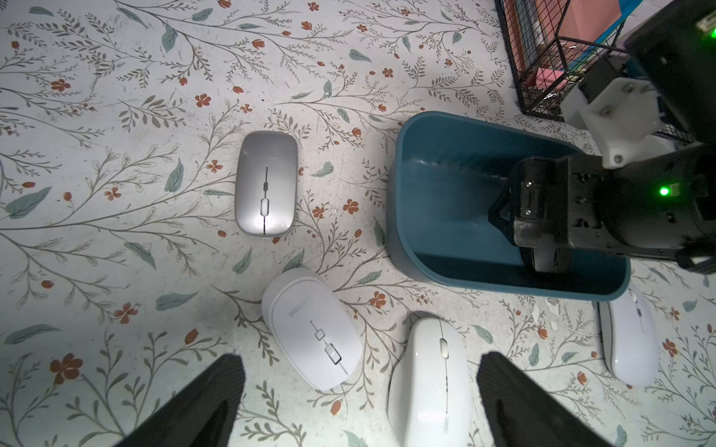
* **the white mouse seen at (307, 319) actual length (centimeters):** 10
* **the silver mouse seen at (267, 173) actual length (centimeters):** 10
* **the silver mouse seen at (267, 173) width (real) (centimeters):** 6
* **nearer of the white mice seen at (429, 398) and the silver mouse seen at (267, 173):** white mice
